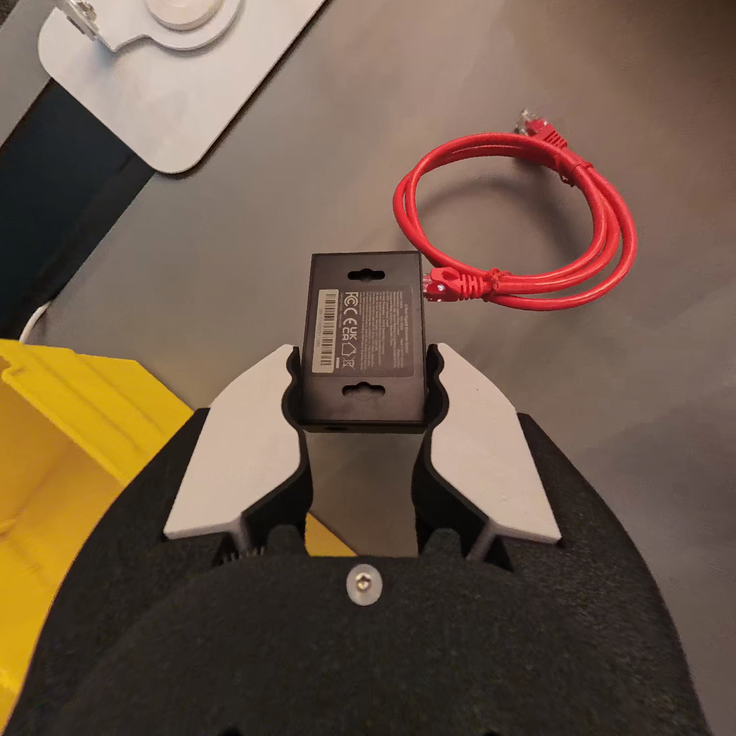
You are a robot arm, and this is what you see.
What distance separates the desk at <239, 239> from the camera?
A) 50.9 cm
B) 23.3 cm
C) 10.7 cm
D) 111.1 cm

B

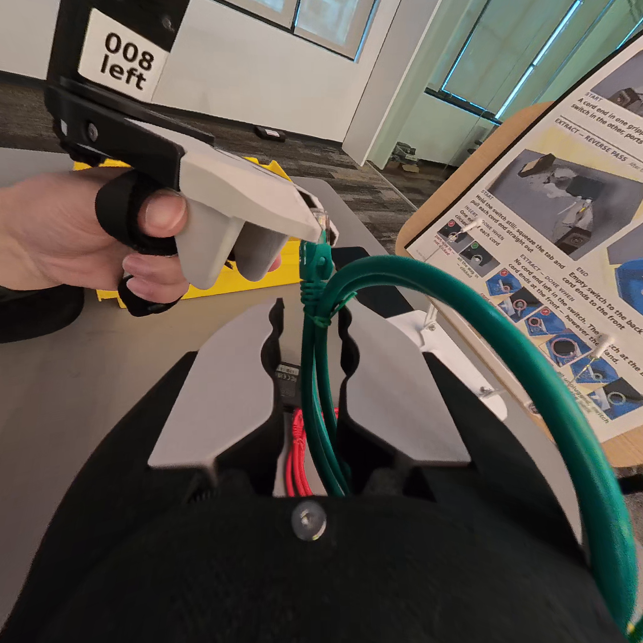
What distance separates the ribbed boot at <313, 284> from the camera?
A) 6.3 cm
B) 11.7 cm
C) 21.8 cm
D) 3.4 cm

B

